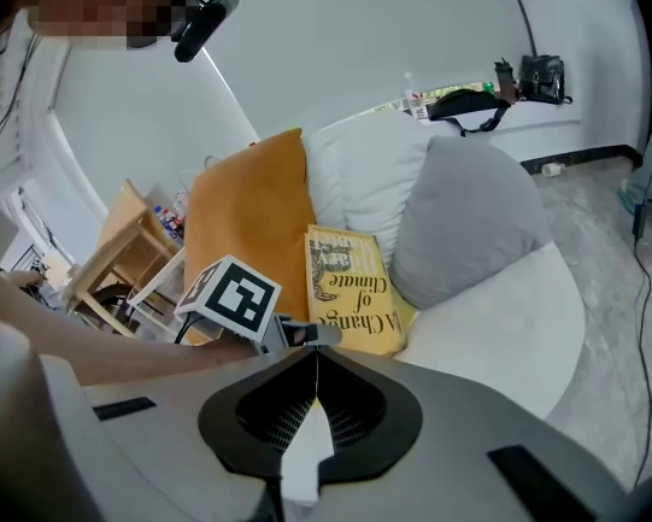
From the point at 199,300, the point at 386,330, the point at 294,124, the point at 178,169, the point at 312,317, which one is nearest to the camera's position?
the point at 199,300

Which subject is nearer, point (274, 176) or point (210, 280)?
point (210, 280)

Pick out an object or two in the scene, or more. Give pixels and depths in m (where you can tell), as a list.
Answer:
- wooden rack (121, 261)
- grey cushion (469, 217): 0.220 m
- book (348, 289): 0.309 m

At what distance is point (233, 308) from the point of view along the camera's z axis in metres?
0.14

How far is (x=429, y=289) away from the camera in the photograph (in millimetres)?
292

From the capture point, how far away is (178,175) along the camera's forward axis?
3.241ft

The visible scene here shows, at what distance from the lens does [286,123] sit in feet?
2.60

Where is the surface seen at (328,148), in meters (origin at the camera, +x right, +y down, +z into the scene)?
(0.008, -0.296, 0.431)

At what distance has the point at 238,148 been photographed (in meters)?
0.92

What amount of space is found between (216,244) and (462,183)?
45.9 cm

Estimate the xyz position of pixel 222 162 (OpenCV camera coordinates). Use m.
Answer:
(-0.303, -0.288, 0.443)

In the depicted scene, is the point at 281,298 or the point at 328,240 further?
the point at 328,240

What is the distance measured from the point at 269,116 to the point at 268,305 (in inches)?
40.42

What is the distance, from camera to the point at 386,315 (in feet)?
1.02

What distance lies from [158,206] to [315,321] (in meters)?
1.02

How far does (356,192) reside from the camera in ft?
1.32

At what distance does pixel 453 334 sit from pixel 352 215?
32.4 centimetres

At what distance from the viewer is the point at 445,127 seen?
23.05 inches
